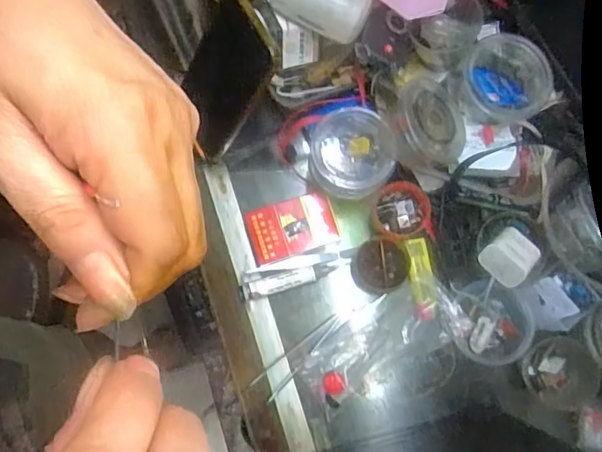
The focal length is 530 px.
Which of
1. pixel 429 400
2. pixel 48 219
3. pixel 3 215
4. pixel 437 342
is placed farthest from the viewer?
pixel 3 215

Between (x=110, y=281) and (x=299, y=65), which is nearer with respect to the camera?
(x=110, y=281)

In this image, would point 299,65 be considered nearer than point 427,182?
Yes

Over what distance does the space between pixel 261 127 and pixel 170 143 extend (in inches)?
15.51

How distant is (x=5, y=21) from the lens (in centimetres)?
17.2

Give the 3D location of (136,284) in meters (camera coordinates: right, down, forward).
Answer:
(-0.056, 0.020, 0.180)

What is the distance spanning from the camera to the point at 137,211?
0.170 meters

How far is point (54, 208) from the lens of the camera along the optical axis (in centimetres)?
17.0

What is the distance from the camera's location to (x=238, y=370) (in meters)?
0.534

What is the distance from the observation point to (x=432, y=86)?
475 millimetres

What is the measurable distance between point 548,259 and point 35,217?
18.30 inches

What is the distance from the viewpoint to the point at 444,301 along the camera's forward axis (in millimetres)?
500

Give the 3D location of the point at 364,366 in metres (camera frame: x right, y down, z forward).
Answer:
(0.062, 0.137, 0.517)

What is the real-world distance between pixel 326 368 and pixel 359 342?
0.138 ft

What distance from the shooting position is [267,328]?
0.548 metres

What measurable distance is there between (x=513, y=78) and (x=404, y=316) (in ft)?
0.812

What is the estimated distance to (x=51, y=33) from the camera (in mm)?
172

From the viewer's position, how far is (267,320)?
550 mm

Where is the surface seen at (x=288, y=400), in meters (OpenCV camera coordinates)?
(-0.013, 0.175, 0.528)

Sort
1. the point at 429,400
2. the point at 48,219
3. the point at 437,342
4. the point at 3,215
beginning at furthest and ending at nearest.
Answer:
the point at 3,215
the point at 429,400
the point at 437,342
the point at 48,219

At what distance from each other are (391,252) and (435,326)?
85 millimetres

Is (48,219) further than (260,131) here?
No

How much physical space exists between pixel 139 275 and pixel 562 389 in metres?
0.476
